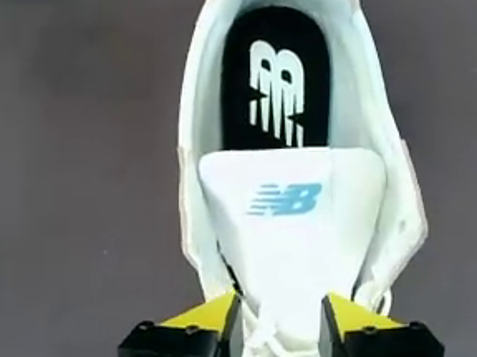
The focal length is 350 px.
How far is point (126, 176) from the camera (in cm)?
22.6
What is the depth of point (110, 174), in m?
0.23
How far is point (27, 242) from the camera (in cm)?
23.1
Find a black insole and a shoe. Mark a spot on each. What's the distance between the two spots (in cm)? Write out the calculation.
Black insole: pixel (275, 61), depth: about 17.5 cm
Shoe: pixel (300, 194), depth: about 12.2 cm
Offset in the image plane: about 6.5 cm
Depth offset = 17.5 - 12.2 = 5.3 cm
Total distance = sqrt(offset in the image plane^2 + depth offset^2) = sqrt(6.5^2 + 5.3^2) = 8.4 cm
